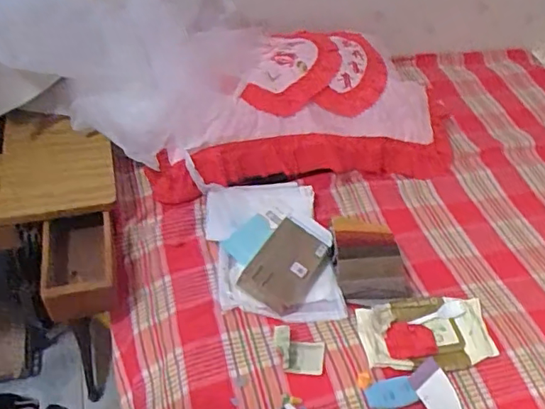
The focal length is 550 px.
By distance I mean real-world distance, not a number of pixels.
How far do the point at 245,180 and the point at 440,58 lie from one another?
794mm

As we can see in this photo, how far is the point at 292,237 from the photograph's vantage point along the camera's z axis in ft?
3.37

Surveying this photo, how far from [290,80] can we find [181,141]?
265 mm

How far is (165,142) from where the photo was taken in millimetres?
1046

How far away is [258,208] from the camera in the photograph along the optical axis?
43.12 inches

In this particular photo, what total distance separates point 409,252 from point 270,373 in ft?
1.28

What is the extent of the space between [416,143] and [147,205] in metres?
0.60

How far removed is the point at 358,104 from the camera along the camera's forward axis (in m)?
1.18

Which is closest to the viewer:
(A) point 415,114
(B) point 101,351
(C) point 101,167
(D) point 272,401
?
(D) point 272,401

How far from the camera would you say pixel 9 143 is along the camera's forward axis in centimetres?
110.5

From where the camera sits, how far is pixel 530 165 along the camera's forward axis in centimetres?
132.6

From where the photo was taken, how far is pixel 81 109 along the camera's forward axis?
3.642 feet

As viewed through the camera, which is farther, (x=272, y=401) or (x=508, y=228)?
(x=508, y=228)

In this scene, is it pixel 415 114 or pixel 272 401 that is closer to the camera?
pixel 272 401

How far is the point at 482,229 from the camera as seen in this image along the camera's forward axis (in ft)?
3.76

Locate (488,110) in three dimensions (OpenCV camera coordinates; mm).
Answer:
(559, -243, 1431)

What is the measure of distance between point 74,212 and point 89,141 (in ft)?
0.58

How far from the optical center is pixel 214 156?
1092 millimetres

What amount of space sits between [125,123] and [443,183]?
0.71 meters

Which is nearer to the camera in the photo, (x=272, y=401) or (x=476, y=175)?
(x=272, y=401)

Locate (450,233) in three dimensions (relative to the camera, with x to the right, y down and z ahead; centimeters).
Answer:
(36.7, 5.9, 114.2)

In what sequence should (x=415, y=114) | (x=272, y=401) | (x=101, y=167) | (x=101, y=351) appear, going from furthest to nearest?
(x=101, y=351)
(x=415, y=114)
(x=101, y=167)
(x=272, y=401)

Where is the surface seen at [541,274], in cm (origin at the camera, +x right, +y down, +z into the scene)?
(52.6, 13.6, 107.9)
